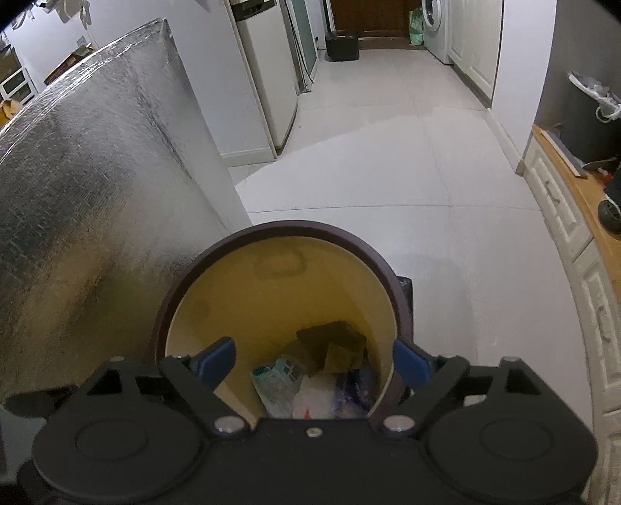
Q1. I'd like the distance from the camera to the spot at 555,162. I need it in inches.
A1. 26.6

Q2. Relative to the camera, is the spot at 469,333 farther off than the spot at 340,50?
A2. no

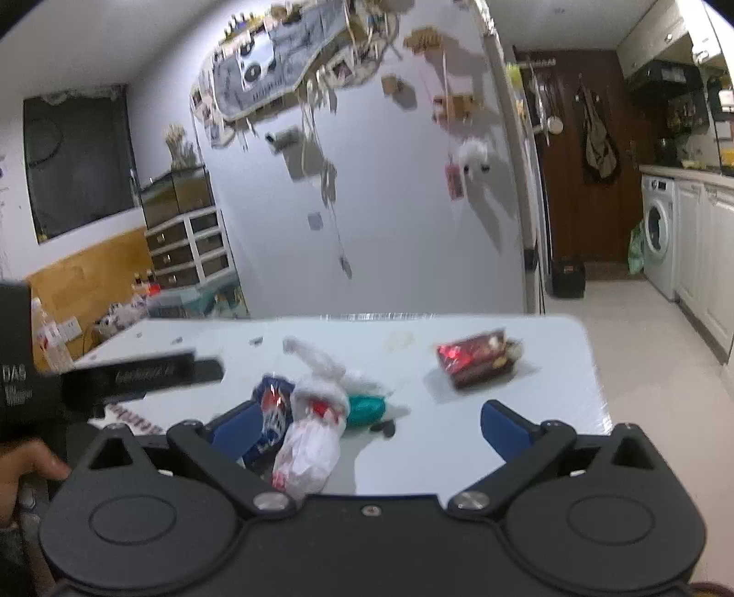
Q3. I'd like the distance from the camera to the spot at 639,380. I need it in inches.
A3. 47.5

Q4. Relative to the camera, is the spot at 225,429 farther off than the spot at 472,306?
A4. no

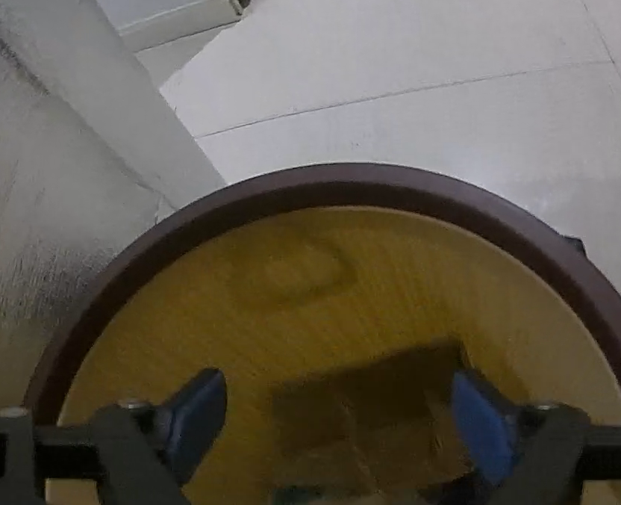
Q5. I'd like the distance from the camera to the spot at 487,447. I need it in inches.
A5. 4.1

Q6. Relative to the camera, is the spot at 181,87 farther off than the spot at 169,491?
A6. yes

